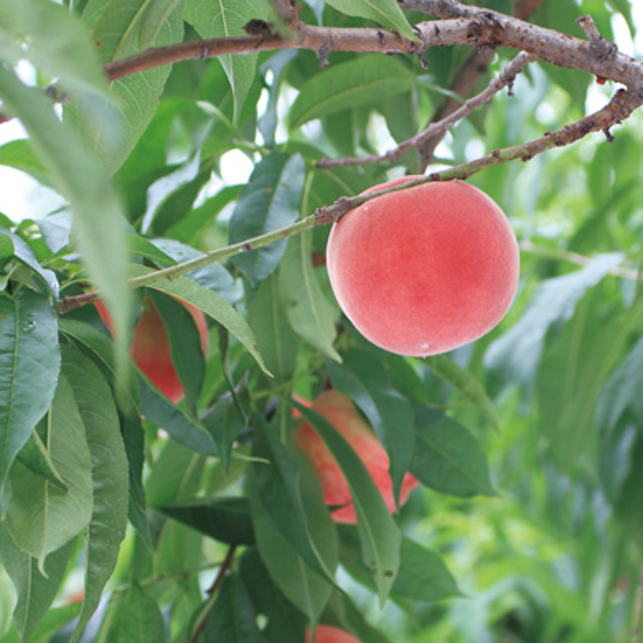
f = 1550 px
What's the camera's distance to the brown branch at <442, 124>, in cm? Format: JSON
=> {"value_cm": 69.1}
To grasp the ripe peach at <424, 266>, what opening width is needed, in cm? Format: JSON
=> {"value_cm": 7.8}
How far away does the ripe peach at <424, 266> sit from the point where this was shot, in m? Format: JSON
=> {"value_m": 0.671}
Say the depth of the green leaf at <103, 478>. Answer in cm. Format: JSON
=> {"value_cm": 66.4}
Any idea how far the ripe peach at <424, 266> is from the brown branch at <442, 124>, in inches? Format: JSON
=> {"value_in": 2.7}
